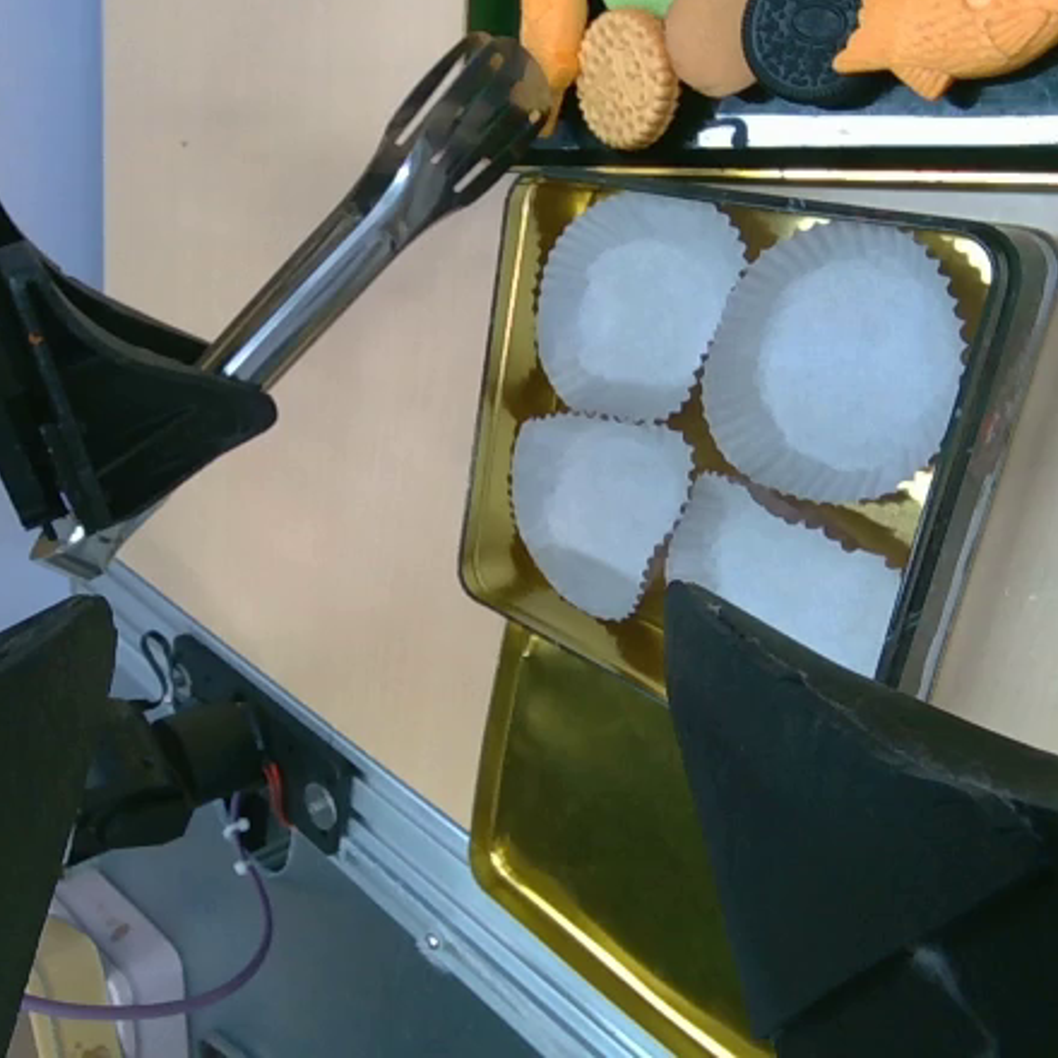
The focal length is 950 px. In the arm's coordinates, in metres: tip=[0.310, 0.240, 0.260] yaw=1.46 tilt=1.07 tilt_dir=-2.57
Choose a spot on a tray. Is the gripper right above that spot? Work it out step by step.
Tray: pixel (1003, 270)
Where the gripper would land: (915, 488)
Offset right in the image ≈ 0.026 m
Offset up in the image ≈ 0.060 m
Image right, in the arm's axes = (cos(yaw), sin(yaw)) = (cos(1.46), sin(1.46)) = (0.111, 0.994)
Image up, in the arm's axes = (-sin(yaw), cos(yaw)) = (-0.994, 0.111)
Move = offset right × image right + offset up × image up = 0.026 × (0.111, 0.994) + 0.060 × (-0.994, 0.111) = (-0.057, 0.033) m
Target = tip + move = (0.310, 0.240) + (-0.057, 0.033) = (0.253, 0.273) m
Distance to move = √((-0.057)² + 0.033²) = 0.066 m
Lined up (within 0.02 m)? 0.066 ≥ 0.02, so no
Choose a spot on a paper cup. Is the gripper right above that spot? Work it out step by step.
Paper cup: pixel (640, 275)
Where the gripper would land: (915, 488)
Offset right in the image ≈ -0.111 m
Offset up in the image ≈ 0.071 m
Image right, in the arm's axes = (cos(yaw), sin(yaw)) = (cos(1.46), sin(1.46)) = (0.111, 0.994)
Image up, in the arm's axes = (-sin(yaw), cos(yaw)) = (-0.994, 0.111)
Move = offset right × image right + offset up × image up = -0.111 × (0.111, 0.994) + 0.071 × (-0.994, 0.111) = (-0.083, -0.102) m
Target = tip + move = (0.310, 0.240) + (-0.083, -0.102) = (0.227, 0.138) m
Distance to move = √((-0.083)² + (-0.102)²) = 0.132 m
Lined up (within 0.02 m)? 0.132 ≥ 0.02, so no
